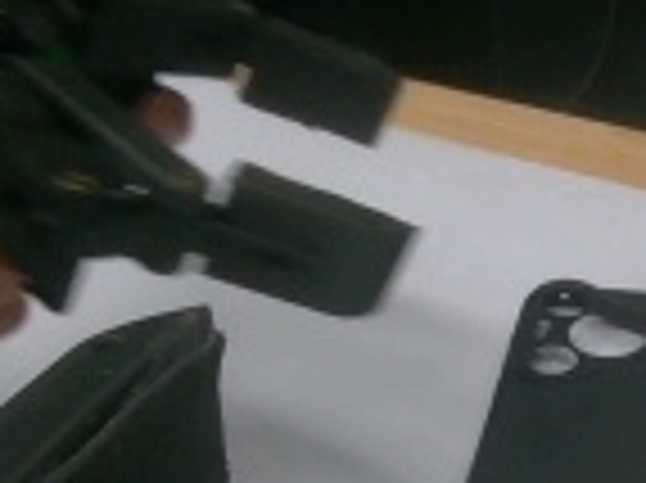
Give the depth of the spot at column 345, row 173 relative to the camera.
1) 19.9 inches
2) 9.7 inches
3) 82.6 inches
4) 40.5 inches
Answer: 1
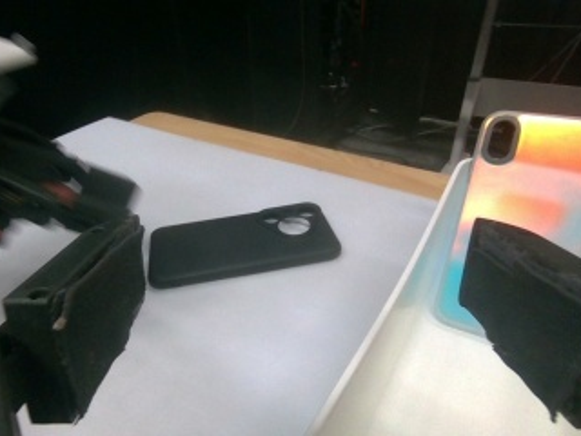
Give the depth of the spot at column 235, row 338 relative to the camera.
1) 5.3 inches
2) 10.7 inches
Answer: 2
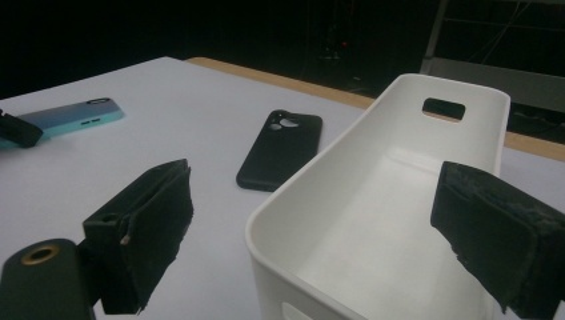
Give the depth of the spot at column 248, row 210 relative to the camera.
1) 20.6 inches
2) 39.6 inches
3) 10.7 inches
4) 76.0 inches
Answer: 3
